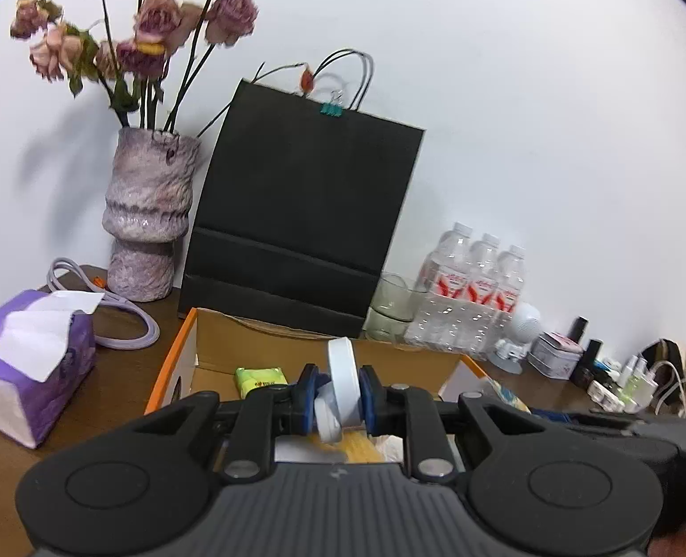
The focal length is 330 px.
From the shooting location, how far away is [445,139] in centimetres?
50.1

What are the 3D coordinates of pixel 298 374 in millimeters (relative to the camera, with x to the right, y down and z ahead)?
(-49, 106, 353)

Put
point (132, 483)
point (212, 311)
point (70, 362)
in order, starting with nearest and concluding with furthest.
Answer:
point (132, 483), point (70, 362), point (212, 311)

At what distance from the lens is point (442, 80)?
46.8 centimetres

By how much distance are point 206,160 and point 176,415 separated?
458 millimetres

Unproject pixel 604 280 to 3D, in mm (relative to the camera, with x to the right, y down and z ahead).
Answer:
(649, -1, 634)

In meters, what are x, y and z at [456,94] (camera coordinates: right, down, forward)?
(0.192, -0.315, 0.477)

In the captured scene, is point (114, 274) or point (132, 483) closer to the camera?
point (132, 483)

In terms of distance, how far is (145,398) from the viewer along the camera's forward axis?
255mm

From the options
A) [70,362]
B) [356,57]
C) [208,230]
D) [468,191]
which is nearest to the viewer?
[70,362]

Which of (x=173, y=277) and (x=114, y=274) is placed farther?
(x=173, y=277)

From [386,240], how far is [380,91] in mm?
255

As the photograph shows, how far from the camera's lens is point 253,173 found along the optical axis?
1.265ft

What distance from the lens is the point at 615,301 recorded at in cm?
66.1

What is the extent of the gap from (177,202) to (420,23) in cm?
48.7

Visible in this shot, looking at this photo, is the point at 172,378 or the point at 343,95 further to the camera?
the point at 343,95

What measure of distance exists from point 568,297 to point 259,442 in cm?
77.9

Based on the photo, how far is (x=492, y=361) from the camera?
59.0cm

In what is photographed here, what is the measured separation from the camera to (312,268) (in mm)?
424

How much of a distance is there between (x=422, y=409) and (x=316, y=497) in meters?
0.045

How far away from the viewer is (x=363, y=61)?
17.59 inches

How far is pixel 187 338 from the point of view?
0.271 meters

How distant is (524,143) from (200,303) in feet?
2.001
